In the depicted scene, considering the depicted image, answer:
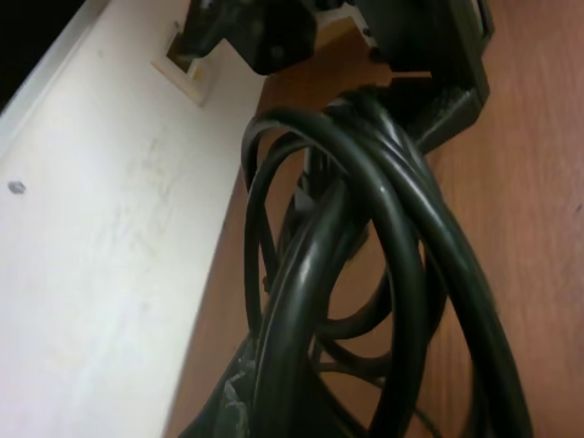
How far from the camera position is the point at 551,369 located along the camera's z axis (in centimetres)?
33.3

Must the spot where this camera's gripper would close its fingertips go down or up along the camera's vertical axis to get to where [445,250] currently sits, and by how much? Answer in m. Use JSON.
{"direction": "up", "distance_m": 0.028}

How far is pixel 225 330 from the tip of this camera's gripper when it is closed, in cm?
54.0

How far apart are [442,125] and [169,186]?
1.914 ft

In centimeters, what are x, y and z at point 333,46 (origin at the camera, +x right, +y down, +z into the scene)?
(9.0, -37.3, 85.8)

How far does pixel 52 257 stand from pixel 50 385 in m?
0.163

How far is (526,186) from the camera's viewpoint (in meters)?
0.428

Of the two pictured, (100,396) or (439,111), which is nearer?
(439,111)

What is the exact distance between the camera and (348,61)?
789 millimetres

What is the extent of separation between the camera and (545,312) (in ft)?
1.172

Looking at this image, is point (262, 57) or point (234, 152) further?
point (234, 152)

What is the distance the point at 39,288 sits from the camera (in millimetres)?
496

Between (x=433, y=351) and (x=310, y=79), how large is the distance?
0.627 m

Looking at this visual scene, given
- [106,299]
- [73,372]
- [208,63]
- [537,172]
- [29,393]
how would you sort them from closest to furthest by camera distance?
1. [537,172]
2. [29,393]
3. [73,372]
4. [106,299]
5. [208,63]

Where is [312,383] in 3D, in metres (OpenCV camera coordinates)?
(0.004, 0.030, 0.071)

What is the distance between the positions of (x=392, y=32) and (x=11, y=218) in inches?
20.33

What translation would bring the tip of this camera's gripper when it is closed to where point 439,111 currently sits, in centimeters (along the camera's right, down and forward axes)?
(7.1, -8.2, 8.6)

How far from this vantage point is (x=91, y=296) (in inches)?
21.47

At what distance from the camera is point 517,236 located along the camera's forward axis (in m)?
0.407

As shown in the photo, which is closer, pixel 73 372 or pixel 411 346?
pixel 411 346

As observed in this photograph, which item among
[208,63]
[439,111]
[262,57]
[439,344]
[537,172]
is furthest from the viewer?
[208,63]

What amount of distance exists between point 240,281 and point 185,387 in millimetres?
181

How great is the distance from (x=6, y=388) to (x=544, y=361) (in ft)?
1.850

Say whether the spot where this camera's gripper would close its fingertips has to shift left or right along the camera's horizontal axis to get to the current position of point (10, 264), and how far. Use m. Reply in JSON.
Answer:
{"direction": "left", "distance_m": 0.348}

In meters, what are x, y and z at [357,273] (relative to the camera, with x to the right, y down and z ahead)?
(0.082, 0.069, 0.508)

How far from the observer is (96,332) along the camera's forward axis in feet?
1.767

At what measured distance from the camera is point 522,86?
0.498 metres
